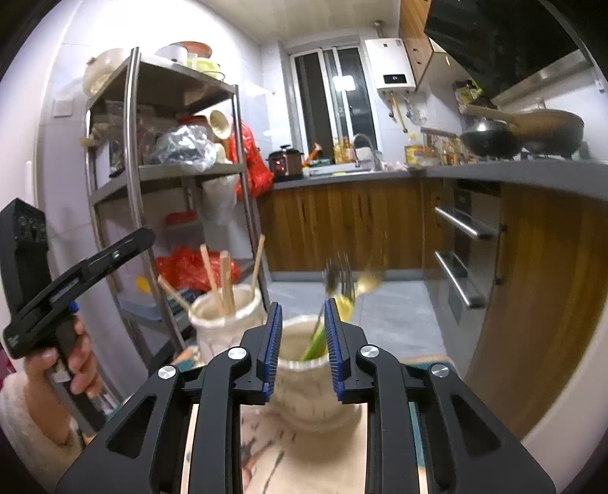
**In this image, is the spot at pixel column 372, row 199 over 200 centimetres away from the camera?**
No

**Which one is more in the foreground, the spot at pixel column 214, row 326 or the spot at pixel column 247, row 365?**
The spot at pixel column 247, row 365

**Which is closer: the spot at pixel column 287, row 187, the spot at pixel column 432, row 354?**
The spot at pixel column 432, row 354

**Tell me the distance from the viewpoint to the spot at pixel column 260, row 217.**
178.6 centimetres

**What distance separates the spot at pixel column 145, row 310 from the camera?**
56.4 centimetres

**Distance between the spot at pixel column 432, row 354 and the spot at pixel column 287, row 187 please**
138.8 centimetres

